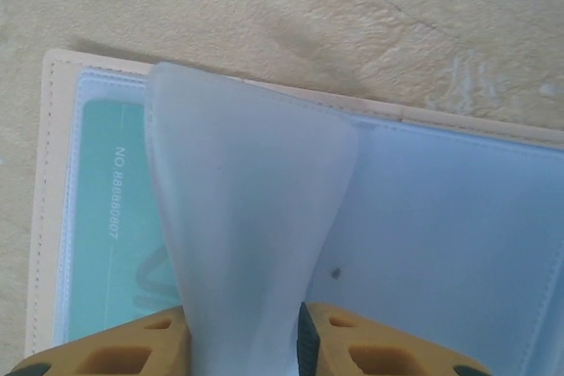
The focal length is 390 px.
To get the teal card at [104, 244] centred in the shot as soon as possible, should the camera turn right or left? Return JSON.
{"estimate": "left"}
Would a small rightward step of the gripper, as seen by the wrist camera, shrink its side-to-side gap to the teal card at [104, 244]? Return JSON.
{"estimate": "no"}
